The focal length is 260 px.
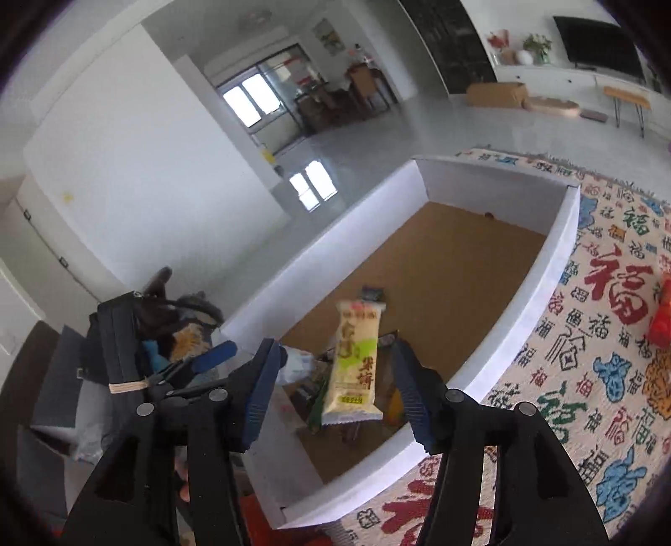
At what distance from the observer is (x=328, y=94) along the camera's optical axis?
360.1 cm

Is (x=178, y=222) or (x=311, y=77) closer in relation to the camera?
(x=178, y=222)

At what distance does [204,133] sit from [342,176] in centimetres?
131.9

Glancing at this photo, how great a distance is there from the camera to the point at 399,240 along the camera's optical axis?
45.1cm

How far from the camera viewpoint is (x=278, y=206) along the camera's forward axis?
6.682ft

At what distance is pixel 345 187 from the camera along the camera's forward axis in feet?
6.948

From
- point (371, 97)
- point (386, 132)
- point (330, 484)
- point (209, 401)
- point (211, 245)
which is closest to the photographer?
point (209, 401)

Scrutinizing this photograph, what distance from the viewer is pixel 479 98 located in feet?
6.090

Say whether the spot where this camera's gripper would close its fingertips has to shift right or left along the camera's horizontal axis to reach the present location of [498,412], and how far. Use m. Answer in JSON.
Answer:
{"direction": "right", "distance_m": 0.053}

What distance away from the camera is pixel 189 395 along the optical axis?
0.524 feet

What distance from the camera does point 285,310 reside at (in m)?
0.419

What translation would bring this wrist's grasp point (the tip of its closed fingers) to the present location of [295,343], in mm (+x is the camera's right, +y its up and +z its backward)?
(-59, -70, -280)

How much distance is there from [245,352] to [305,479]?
0.785 ft

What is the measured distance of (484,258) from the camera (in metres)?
0.329

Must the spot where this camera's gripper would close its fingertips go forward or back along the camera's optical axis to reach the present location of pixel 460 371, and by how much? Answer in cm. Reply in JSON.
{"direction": "forward", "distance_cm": 3.6}

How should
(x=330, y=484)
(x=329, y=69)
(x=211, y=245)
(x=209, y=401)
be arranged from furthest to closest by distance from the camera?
(x=329, y=69)
(x=211, y=245)
(x=330, y=484)
(x=209, y=401)

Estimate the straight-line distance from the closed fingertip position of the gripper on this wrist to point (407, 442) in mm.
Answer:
97

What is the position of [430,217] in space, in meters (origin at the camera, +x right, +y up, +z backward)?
(0.182, 0.111, -0.445)

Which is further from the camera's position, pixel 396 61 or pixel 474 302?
pixel 396 61

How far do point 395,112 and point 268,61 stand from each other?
2860 mm

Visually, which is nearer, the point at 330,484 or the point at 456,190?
the point at 330,484

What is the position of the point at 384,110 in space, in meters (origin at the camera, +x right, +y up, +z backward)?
(0.831, 2.642, -3.421)

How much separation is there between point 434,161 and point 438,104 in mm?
3178

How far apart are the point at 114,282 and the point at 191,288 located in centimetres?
71.9

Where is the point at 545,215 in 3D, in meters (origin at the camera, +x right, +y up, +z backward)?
(0.297, 0.086, -0.260)

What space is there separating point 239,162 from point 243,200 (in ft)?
0.971

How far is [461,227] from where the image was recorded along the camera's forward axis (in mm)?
390
